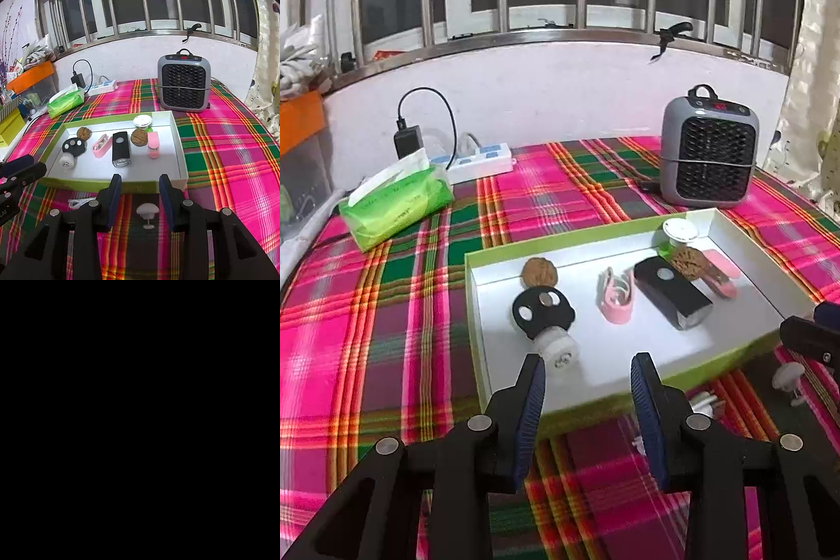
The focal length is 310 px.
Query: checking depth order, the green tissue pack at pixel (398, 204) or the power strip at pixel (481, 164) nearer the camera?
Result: the green tissue pack
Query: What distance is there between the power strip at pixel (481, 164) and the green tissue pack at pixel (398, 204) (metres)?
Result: 0.147 metres
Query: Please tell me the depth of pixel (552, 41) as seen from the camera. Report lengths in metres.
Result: 0.444 metres
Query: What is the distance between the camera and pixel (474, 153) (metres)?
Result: 0.451 metres
